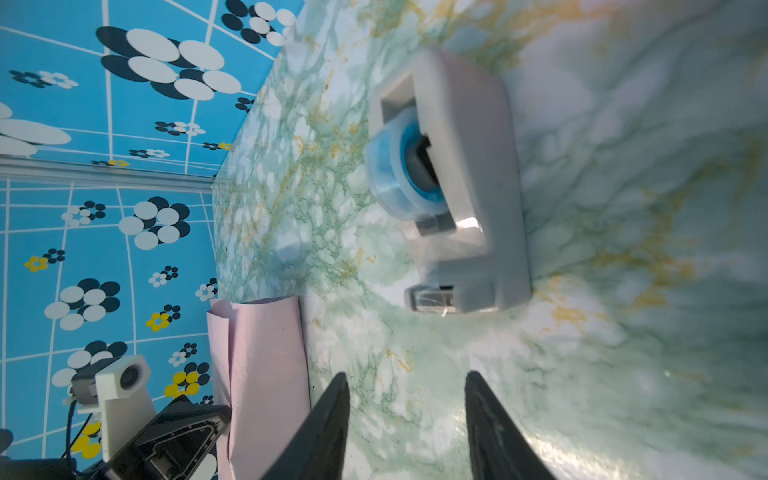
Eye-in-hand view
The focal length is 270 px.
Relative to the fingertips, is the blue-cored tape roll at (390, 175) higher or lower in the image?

Higher

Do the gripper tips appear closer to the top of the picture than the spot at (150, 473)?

Yep

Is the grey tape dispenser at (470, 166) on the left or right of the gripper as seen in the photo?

Right

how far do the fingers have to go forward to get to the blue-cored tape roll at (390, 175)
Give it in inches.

Approx. 1.8 inches

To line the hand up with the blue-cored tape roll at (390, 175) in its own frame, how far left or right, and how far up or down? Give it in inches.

0.2 inches to the left, 2.3 inches up

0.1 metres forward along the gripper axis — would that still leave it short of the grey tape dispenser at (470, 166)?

Nope

